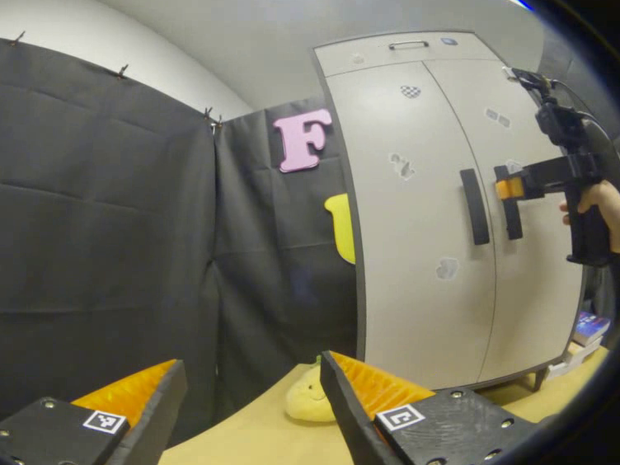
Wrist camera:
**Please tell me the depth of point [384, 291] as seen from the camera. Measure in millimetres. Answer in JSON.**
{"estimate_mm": 482}

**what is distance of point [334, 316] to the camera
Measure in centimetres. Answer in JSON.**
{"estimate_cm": 105.5}

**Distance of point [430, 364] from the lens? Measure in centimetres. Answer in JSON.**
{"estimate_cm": 42.9}

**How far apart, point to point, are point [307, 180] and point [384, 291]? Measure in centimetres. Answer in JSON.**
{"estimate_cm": 78.6}

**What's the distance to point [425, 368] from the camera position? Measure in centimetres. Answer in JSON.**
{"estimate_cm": 43.3}

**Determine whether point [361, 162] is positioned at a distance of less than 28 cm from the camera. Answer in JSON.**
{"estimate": false}

